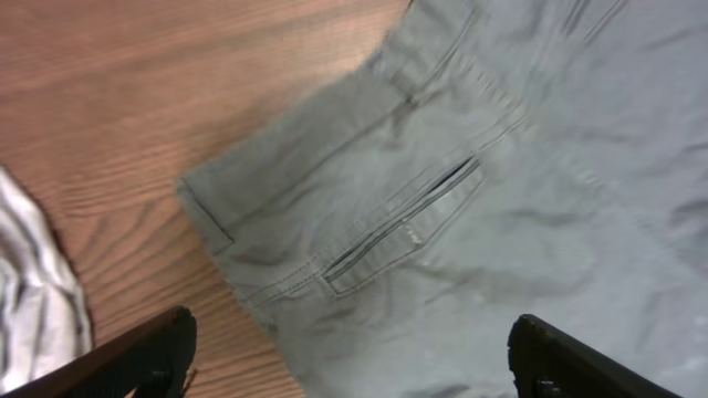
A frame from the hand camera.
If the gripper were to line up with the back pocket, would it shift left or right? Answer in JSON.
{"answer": "right"}
